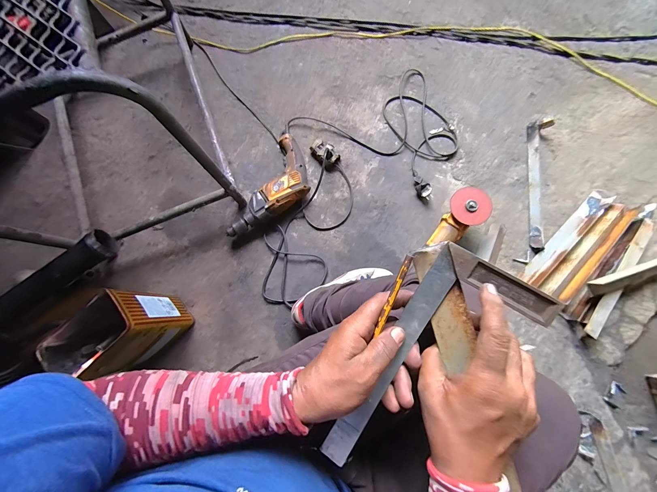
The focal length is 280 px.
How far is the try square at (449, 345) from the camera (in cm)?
27.1
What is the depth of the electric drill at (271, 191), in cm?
80.3
